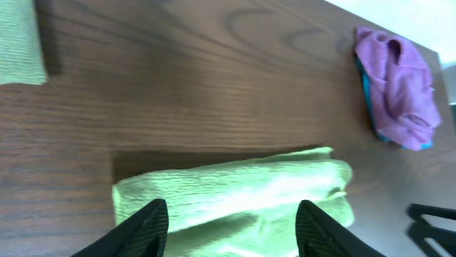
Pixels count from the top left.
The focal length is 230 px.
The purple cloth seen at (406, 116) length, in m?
0.239
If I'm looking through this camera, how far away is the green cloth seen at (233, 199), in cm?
21.3
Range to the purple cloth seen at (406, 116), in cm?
41.4
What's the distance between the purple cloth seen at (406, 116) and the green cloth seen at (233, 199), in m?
0.385
